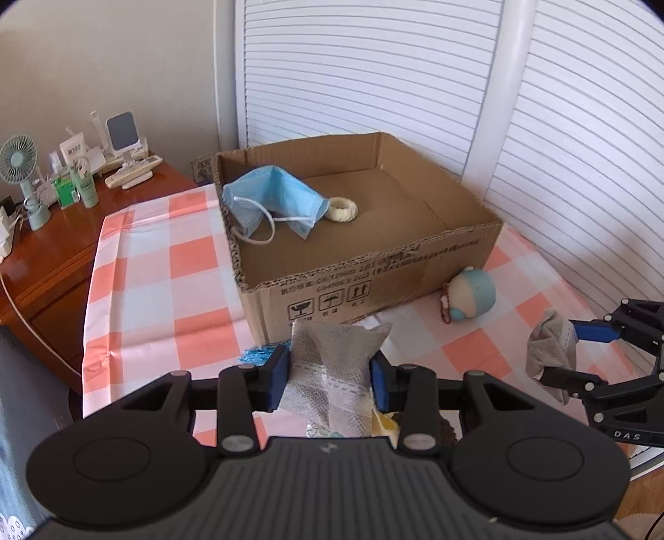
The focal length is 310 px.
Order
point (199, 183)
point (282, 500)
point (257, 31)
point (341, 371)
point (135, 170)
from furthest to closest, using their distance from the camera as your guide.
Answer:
point (199, 183) > point (257, 31) > point (135, 170) > point (341, 371) > point (282, 500)

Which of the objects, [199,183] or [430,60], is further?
[199,183]

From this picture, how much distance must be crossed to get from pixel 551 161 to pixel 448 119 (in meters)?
0.205

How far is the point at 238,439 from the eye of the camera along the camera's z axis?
0.061 m

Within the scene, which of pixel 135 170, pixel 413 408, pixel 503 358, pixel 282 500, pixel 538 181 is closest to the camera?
pixel 282 500

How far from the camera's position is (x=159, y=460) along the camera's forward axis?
0.161 ft

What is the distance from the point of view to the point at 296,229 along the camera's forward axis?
0.323 meters

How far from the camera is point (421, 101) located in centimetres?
49.4

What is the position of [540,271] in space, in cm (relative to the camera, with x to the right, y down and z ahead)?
(27.9, -1.0, 33.8)

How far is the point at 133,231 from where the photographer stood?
0.346 meters

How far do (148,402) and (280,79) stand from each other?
0.844 meters

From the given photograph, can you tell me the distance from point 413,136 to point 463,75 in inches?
6.62

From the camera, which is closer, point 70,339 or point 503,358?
point 503,358

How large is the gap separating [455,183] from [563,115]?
237 millimetres

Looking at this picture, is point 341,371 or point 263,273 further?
point 263,273

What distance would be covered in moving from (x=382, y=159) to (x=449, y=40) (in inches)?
10.43

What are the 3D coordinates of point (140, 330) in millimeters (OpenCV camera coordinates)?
(-177, 48, 249)

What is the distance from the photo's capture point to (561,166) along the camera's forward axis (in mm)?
349

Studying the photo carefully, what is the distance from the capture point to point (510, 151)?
1.313 feet

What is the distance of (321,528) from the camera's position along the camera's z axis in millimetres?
38

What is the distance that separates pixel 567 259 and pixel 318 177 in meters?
0.439

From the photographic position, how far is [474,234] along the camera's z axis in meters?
0.258

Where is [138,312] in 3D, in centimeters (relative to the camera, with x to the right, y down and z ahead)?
(-18.8, 3.3, 26.3)
